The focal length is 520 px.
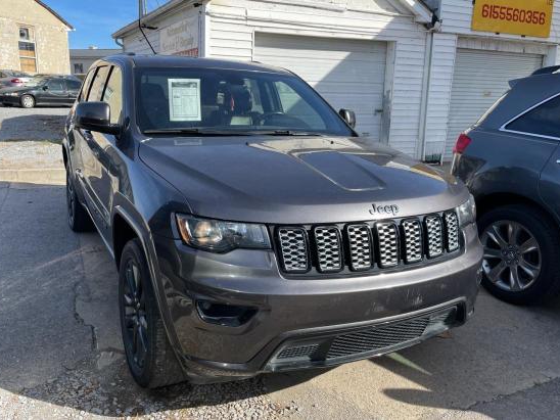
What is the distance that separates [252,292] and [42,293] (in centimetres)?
250

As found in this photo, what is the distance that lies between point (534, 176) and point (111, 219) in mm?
2929

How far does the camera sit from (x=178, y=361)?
2.36m

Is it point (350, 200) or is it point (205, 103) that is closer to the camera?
point (350, 200)

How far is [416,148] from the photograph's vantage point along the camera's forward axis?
11.6 metres

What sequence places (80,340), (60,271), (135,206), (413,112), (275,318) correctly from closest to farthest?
(275,318) → (135,206) → (80,340) → (60,271) → (413,112)

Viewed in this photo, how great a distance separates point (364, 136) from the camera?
391 cm

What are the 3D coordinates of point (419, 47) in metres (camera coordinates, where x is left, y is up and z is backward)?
(-2.91, 3.40, -11.00)

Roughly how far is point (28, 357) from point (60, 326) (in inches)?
15.4

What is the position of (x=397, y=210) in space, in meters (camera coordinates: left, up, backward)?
(-0.54, 0.00, -2.40)

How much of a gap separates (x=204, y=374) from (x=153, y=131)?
1578mm

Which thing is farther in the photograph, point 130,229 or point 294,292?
point 130,229

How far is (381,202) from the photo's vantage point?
2.38 meters

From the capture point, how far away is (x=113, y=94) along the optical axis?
3.81m

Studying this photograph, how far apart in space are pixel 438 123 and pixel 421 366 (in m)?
9.42

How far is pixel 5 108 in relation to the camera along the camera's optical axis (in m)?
21.8

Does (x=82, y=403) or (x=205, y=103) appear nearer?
(x=82, y=403)

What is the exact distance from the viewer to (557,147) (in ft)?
12.2

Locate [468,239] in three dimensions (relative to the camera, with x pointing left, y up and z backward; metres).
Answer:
(-0.99, -0.16, -2.78)

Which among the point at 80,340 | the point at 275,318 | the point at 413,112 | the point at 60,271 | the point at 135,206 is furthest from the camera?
the point at 413,112

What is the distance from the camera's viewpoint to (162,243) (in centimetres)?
227

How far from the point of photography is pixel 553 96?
3.95m

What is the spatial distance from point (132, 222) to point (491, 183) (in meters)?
2.82
